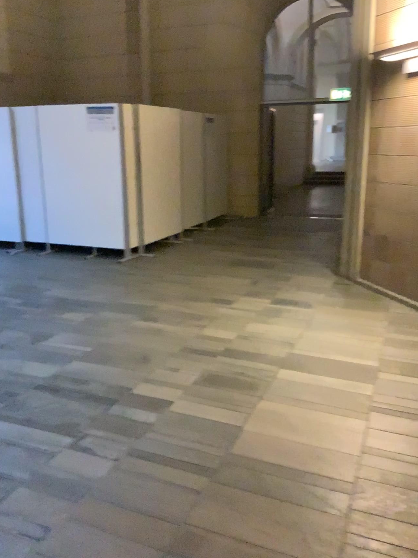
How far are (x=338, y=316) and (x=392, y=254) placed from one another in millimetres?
948

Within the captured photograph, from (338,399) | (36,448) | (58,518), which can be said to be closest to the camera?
(58,518)

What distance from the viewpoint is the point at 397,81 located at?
463cm

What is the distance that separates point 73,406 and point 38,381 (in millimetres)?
426

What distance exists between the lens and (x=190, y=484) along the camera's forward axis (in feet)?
7.62

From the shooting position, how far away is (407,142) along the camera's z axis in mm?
4560

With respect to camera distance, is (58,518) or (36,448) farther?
(36,448)

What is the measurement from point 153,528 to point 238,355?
173 cm

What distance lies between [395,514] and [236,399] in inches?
44.2

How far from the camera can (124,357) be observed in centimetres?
364

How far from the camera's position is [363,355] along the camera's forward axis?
12.1ft

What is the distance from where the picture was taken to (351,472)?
242 cm

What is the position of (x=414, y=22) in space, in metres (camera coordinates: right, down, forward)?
(1.72, -2.14, 4.32)

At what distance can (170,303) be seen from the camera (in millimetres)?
4774

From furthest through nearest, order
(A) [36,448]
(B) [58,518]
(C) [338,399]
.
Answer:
(C) [338,399] → (A) [36,448] → (B) [58,518]

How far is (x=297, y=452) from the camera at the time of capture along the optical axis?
2.57m

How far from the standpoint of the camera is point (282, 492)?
2.28 metres

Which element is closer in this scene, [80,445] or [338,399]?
[80,445]

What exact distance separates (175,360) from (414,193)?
2.56 metres

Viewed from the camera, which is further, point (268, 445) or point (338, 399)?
point (338, 399)

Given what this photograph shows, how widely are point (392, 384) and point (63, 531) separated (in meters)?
2.10

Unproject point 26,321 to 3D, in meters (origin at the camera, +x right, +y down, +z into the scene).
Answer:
(-1.54, 0.35, 4.40)

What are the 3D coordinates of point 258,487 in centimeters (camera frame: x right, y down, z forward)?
(22, 91, 231)
